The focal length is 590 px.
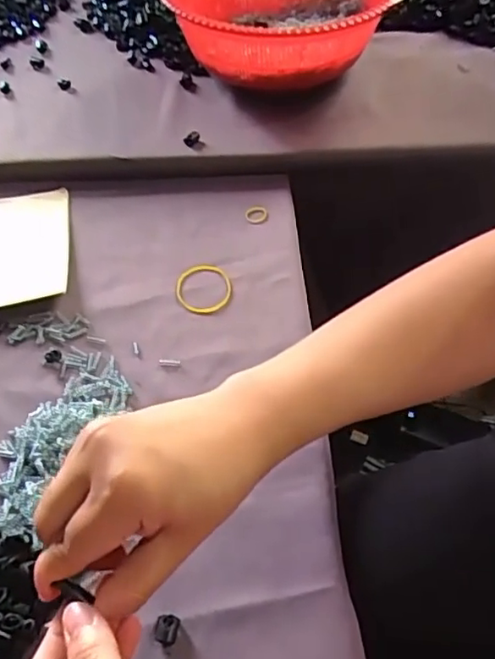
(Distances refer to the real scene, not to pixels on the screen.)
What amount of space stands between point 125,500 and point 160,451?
0.082ft

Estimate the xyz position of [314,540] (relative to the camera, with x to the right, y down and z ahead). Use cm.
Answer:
(4.0, 12.8, 35.6)

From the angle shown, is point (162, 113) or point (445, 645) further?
point (162, 113)

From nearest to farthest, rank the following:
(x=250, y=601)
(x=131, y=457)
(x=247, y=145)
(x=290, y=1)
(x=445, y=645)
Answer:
(x=131, y=457), (x=250, y=601), (x=445, y=645), (x=247, y=145), (x=290, y=1)

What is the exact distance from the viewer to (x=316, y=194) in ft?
1.939

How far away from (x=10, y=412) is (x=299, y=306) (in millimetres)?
229

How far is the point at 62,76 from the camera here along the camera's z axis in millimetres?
645

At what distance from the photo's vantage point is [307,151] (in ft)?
1.839

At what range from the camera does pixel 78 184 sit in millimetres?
551

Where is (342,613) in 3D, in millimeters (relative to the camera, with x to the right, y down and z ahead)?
(53, 159, 328)

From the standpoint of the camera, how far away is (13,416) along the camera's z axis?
1.324 feet

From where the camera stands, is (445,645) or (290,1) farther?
(290,1)

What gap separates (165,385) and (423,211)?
0.340 meters

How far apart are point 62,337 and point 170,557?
0.765 ft

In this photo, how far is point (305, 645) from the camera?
1.048 ft

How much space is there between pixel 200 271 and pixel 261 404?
0.218 m

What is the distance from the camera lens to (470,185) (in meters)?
0.593

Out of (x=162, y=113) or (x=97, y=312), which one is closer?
(x=97, y=312)

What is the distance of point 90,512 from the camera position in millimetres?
243

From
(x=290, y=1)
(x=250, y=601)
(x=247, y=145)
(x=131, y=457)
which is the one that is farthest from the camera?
(x=290, y=1)

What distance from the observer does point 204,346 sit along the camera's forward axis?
0.442 metres

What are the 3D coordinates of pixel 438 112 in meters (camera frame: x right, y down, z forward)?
(0.191, -0.216, 0.607)

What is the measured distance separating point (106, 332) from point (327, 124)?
11.92 inches
